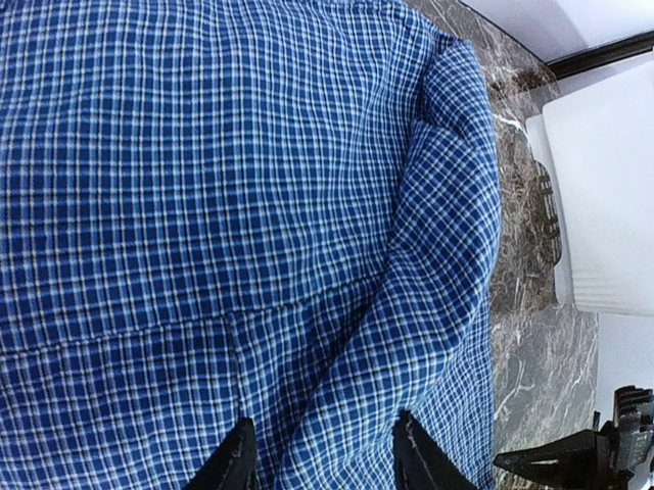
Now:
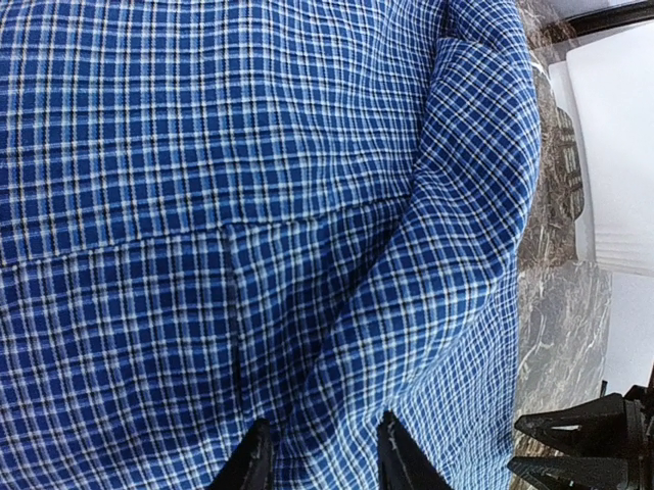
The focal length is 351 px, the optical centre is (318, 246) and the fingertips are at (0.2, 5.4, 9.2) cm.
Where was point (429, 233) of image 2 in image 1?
[396, 311]
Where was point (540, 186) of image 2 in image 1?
[515, 242]
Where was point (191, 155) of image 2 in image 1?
[198, 255]
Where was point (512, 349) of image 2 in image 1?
[487, 396]
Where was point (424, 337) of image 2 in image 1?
[391, 398]
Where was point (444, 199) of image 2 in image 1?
[411, 279]
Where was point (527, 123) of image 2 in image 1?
[486, 207]
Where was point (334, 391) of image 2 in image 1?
[316, 442]
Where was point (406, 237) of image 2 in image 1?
[376, 315]
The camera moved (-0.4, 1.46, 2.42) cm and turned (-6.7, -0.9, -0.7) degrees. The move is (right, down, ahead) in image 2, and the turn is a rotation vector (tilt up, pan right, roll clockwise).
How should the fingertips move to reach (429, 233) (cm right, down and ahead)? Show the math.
Same point in image 1: (396, 311)
Lens distortion: too large to triangulate
Depth ≈ 11.2 cm
Right of the camera ≈ 3.7 cm
Down from the camera ≈ -0.4 cm
From the fingertips = (right, down, depth) - fingertips = (3.7, -0.4, 11.2) - (0.2, 5.4, 9.2) = (3.5, -5.8, 2.0) cm
Is that point where the fingertips would close? no
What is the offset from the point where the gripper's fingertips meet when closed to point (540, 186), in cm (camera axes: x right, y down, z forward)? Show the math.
Same point in image 1: (515, 242)
Lens distortion: too large to triangulate
Depth ≈ 23.7 cm
Right of the camera ≈ 17.6 cm
Down from the camera ≈ -4.8 cm
From the fingertips = (right, down, depth) - fingertips = (17.6, -4.8, 23.7) - (0.2, 5.4, 9.2) = (17.4, -10.2, 14.5) cm
Is that point where the fingertips would close? no
